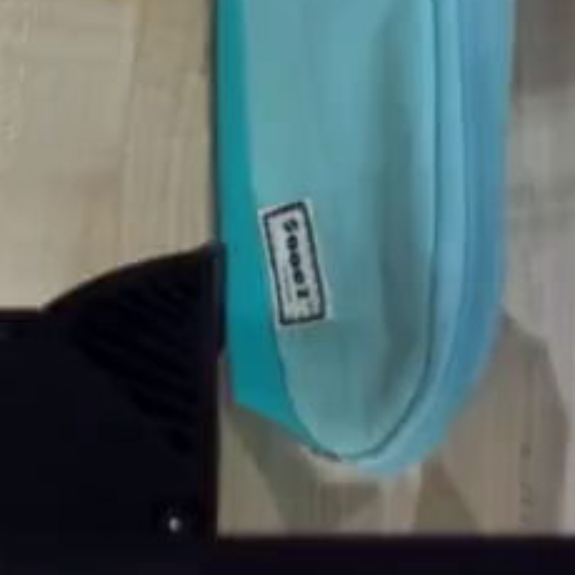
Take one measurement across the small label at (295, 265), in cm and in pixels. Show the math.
Physical span ≈ 3.4 cm
Endpoints: (286, 206), (304, 322)
Apparent span = √((304 - 286)² + (322 - 206)²) = 117 px
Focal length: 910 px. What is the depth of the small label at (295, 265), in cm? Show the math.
Depth = focal length · physical span / apparent span = 910 · 3.4 / 117 = 26.4 cm
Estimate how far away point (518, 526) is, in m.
0.290
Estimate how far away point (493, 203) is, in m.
0.223
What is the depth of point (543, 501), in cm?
29.3
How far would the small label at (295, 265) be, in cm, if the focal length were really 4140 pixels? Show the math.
Depth = focal length · physical span / apparent span = 4140 · 3.4 / 117 = 120.3 cm
